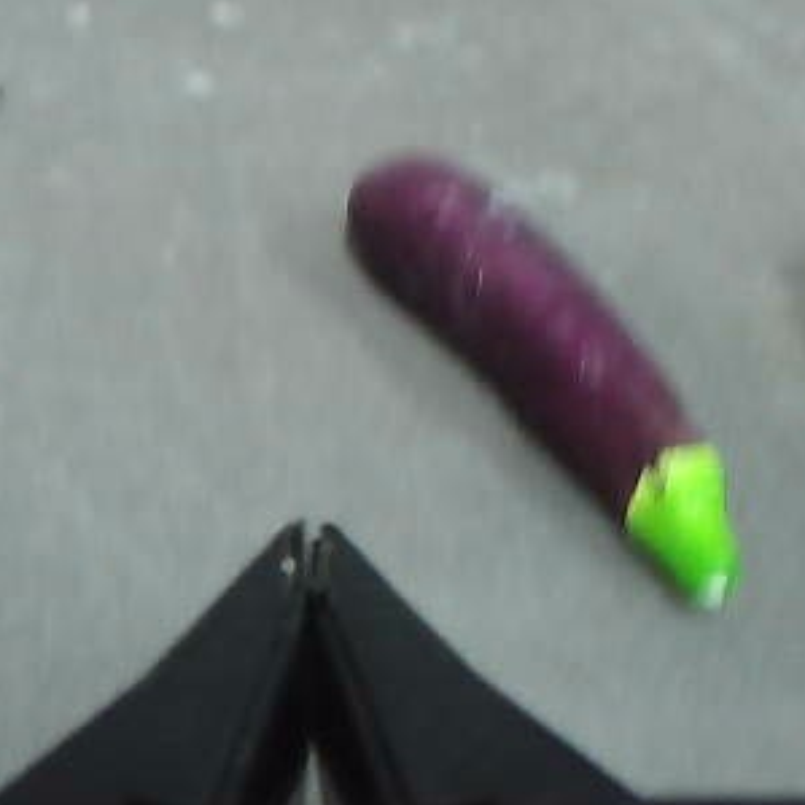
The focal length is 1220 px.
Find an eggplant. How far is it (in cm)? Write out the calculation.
Location: (434, 235)
Opposite edges: (517, 413), (615, 317)
Apparent size = √((615 − 517)² + (413 − 317)²) = 137 px
Real size ≈ 3.7 cm
Distance = focal length × real size ÷ apparent size = 1220 × 3.7 ÷ 137 = 32.9 cm
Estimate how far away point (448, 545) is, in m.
0.292
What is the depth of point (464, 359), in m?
0.353
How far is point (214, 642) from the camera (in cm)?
10.3
